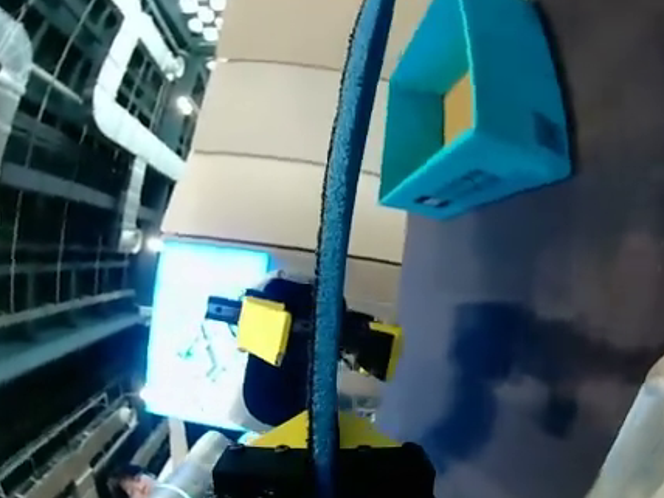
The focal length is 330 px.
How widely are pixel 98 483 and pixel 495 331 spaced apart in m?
6.580

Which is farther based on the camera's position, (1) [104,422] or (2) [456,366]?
(1) [104,422]

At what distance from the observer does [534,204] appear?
365 mm

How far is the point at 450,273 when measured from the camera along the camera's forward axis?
0.580 m

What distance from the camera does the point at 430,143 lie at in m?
0.660

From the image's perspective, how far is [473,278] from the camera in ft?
1.629

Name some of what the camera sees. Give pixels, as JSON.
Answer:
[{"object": "insole", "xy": [340, 222]}]

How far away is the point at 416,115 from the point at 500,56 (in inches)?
14.78

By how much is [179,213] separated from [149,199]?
456.3 centimetres

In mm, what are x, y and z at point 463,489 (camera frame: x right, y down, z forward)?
(201, 349, 360)

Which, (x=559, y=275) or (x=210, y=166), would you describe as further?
(x=210, y=166)

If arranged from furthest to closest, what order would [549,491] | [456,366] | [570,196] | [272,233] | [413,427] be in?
[272,233] → [413,427] → [456,366] → [570,196] → [549,491]

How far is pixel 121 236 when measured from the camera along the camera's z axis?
15.096 feet

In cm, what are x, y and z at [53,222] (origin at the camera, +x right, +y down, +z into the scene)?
(-388.2, -53.9, 335.6)

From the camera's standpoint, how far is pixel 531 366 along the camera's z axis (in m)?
0.319

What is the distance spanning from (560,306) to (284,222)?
5.782 ft

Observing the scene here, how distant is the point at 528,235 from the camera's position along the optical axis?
1.225ft

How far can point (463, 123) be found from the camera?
0.575 meters
